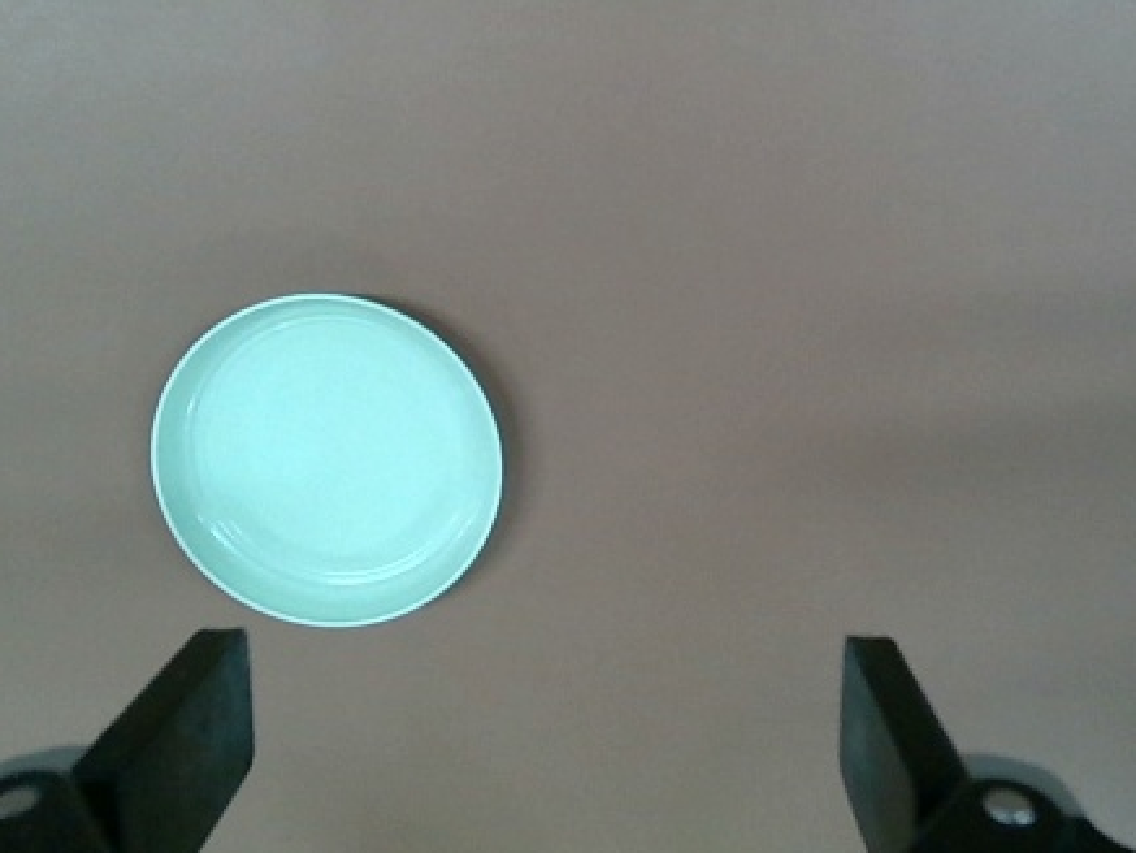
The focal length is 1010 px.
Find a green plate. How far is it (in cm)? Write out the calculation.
Position in the image: (326, 459)
Endpoints: (152, 461), (503, 461)
Apparent size = 503 - 152 = 351 px
True size: about 19.9 cm
Depth = focal length * true size / apparent size = 1010 * 19.9 / 351 = 57.3 cm
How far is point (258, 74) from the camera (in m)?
0.552
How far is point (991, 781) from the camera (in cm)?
10.9
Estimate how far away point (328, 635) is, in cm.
61.5
